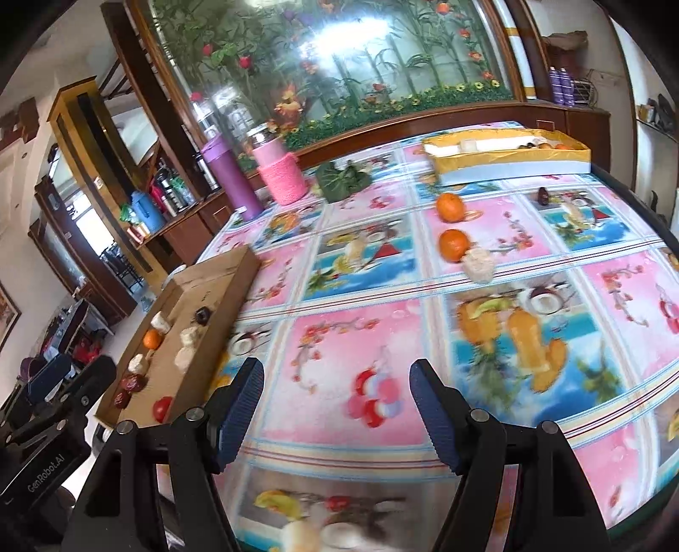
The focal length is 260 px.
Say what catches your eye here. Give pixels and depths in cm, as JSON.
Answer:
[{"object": "tray", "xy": [203, 297], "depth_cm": 37.7}, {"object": "pale chunk", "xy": [479, 263], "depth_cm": 19.4}, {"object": "dark fruit", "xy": [543, 196], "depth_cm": 22.4}]

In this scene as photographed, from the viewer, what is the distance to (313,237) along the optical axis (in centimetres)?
37.0

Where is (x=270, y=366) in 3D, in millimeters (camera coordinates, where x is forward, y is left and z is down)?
(227, 59, 67)

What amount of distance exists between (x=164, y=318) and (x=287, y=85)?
1333 millimetres

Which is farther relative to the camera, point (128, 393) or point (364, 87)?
point (364, 87)

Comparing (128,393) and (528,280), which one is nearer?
(528,280)

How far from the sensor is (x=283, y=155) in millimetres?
477

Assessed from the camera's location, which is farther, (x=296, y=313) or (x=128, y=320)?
(x=128, y=320)

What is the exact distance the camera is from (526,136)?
361 millimetres

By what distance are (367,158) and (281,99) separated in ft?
3.22

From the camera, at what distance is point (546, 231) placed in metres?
0.20

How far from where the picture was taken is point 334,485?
0.13 meters

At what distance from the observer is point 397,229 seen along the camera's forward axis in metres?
0.31

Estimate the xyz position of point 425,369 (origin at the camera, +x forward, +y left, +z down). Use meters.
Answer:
(0.099, -0.037, 0.031)

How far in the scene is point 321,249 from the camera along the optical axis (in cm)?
34.0

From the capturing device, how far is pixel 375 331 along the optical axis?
0.21 metres

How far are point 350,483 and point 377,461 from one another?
22 millimetres

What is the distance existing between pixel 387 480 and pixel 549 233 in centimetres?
27.4
